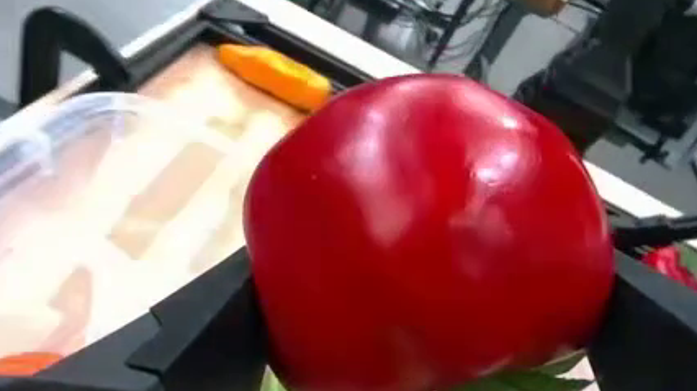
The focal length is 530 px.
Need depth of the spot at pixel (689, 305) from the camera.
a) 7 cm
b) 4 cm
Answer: a) 7 cm
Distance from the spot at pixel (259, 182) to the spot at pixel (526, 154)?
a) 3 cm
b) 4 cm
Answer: b) 4 cm
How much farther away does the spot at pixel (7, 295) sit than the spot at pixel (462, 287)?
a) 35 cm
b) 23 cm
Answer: b) 23 cm
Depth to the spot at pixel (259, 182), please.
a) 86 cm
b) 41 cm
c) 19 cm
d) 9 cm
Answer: d) 9 cm
